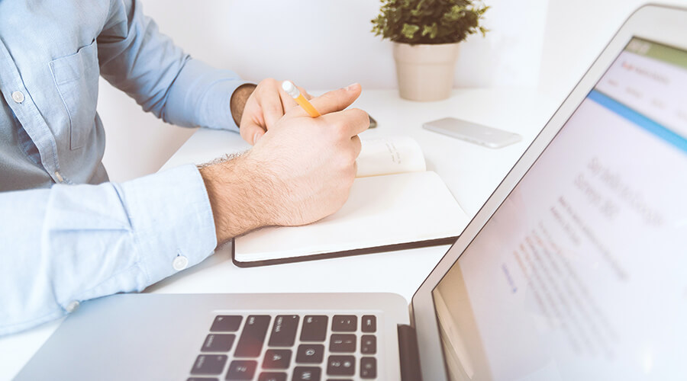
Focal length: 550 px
Q: Which is the more distant of the white smartphone near column 472, row 132 and the open notebook near column 368, row 212? Use a full sentence.
A: When the white smartphone near column 472, row 132 and the open notebook near column 368, row 212 are compared by camera distance, the farther is the white smartphone.
Q: camera to the surface at column 37, row 227 distance pls
Use a full sentence.
A: The distance between the lens and the surface at column 37, row 227 is 41 cm.
Q: the depth at the white flower pot near column 425, row 70? Use a full sentence.
A: In camera coordinates, the white flower pot near column 425, row 70 has a depth of 86 cm.
